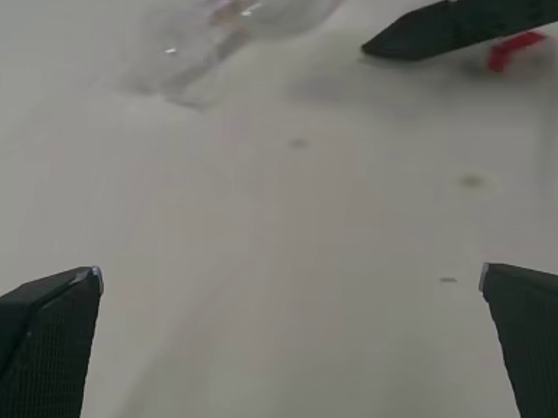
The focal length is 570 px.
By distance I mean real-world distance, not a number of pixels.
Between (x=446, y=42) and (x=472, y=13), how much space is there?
0.022 meters

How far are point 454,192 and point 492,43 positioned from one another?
0.443ft

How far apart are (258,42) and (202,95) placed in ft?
0.206

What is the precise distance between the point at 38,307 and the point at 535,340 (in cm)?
7.3

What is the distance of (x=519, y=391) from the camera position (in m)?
0.091

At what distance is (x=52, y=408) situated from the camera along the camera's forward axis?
7.5 cm

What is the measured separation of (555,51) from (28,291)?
1.090 ft

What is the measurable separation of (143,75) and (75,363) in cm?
26.7

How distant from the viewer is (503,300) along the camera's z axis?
0.323ft

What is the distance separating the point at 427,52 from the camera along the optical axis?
30.4 centimetres

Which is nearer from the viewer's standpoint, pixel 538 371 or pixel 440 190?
pixel 538 371

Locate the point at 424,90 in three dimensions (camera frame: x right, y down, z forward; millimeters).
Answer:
(76, -62, 307)

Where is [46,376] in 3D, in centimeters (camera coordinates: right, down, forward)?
(-3.1, 2.3, 7.4)

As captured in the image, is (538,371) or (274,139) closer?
(538,371)

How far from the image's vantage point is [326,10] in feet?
1.231

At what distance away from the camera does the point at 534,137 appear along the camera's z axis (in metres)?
0.274

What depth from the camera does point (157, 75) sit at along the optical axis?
1.077 feet

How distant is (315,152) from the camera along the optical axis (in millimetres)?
271

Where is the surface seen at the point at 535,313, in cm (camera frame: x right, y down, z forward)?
(3.9, 1.6, 8.8)

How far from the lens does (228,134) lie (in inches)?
11.18
